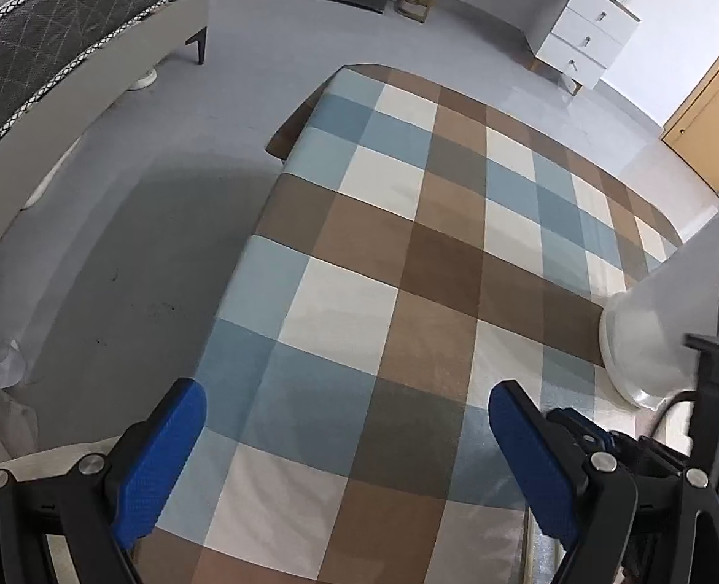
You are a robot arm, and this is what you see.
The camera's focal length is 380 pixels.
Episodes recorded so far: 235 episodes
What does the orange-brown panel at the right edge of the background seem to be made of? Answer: It seems to be made of wood.
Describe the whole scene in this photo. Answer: A gripper with two blue-padded black fingers is held over a table covered in a cloth with blue, brown and white checks. A smooth white object stands at the right edge of the table. Behind it are a grey floor, a white chest of drawers and part of a piece of furniture with a dark quilted surface.
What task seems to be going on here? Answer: The open gripper is held over a covered table with nothing between its fingers, so the exact task isn't clear, though it may be about to handle the cloth.
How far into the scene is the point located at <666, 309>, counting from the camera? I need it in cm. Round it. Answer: 21
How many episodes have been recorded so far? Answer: 235 episodes
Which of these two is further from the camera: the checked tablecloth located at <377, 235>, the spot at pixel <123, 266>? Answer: spot at pixel <123, 266>
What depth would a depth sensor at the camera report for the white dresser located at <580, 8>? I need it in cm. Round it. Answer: 102
